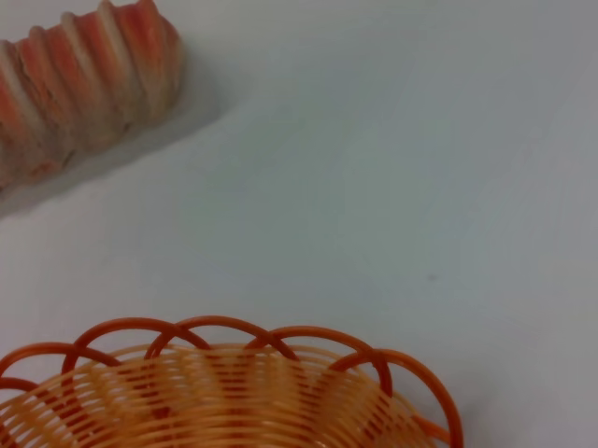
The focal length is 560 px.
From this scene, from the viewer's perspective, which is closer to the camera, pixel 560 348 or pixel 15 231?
pixel 560 348

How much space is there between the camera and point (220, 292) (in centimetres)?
23.4

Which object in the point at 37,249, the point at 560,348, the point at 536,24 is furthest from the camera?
the point at 536,24

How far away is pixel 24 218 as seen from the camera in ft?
0.846

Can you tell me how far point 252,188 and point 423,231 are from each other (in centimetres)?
7.9

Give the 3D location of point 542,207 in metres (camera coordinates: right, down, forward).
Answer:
(0.101, -0.007, 0.244)

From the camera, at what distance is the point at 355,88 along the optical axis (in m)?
0.282

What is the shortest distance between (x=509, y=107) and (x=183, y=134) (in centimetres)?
15.6

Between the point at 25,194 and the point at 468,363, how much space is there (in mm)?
209

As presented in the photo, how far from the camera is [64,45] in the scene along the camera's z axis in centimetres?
25.0

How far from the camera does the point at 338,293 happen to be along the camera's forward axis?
231mm

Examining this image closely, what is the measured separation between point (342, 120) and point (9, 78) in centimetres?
14.7

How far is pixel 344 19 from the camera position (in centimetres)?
30.3

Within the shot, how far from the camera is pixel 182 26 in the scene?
1.011 feet

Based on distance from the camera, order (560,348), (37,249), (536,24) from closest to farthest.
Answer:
(560,348), (37,249), (536,24)

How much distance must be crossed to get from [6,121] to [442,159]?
190 mm

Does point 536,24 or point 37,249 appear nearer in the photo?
point 37,249

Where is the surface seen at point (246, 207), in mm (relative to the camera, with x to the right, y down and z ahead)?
(-26, -8, 253)

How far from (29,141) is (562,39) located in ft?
0.842

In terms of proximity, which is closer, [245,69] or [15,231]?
[15,231]

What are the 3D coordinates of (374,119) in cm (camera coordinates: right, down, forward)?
(3.3, -5.1, 27.2)

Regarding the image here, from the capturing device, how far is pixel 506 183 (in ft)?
0.824

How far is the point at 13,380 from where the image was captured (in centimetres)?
21.2
